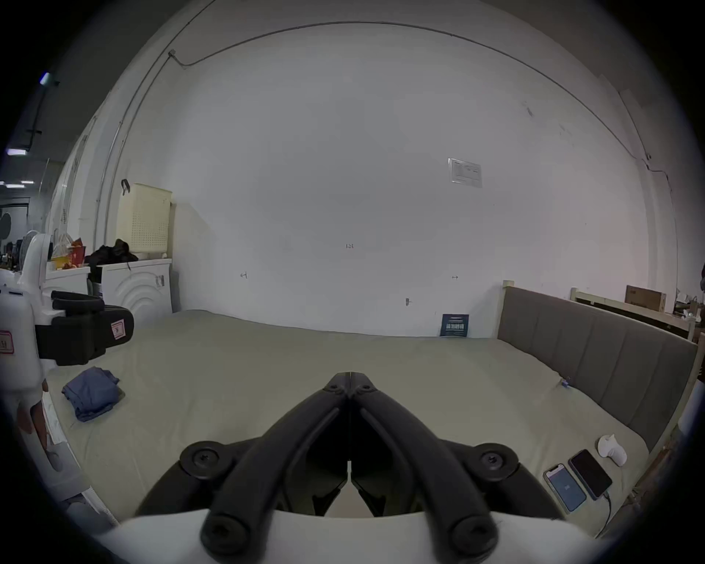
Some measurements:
From the surface at (x=354, y=116) to the surface at (x=512, y=369) it is 154.7 cm.
Measured in 3D, the distance from the surface at (x=463, y=133) to the surface at (x=399, y=265) is 98.2 cm.
The surface at (x=400, y=286) and the surface at (x=301, y=203) sit about 71.2 cm from each other.
Comparing the surface at (x=463, y=133) with the surface at (x=392, y=427), the nearer to the camera is the surface at (x=392, y=427).
The camera sees the surface at (x=301, y=203) at a depth of 109.5 cm.
The surface at (x=399, y=265) has a depth from the camera of 110.2 cm.
The z-distance from the camera to the surface at (x=400, y=286) is 111.3 cm.
Between the surface at (x=354, y=116) and the surface at (x=512, y=369), the one lying at greater depth is the surface at (x=354, y=116).
